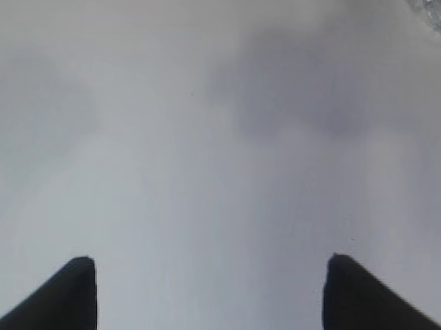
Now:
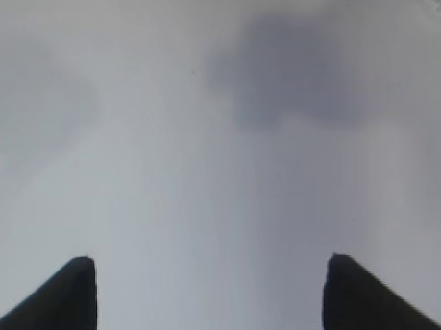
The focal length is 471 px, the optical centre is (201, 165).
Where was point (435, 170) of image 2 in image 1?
[430, 188]
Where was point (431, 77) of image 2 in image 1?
[425, 98]
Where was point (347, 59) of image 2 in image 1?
[343, 80]
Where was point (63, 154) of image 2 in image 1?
[66, 169]
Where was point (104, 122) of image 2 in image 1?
[106, 138]
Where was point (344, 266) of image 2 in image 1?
on the gripper
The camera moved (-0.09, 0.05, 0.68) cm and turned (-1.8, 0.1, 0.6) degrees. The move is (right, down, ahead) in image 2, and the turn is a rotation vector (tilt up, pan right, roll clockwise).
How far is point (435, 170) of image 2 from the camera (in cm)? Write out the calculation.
Match in image 1: (430, 188)
Lens distortion: small
Corrected for the turn = (430, 188) rotated by (1.8, -0.1, -0.6) degrees = (429, 171)
Disparity in x = 429 - 435 = -6 px, too small to triangulate
Depth: about 28.8 cm
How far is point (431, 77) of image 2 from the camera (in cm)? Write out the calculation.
Match in image 1: (425, 98)
Lens distortion: small
Corrected for the turn = (425, 98) rotated by (1.8, -0.1, -0.6) degrees = (424, 81)
Disparity in x = 424 - 431 = -7 px, too small to triangulate
Depth: about 28.6 cm
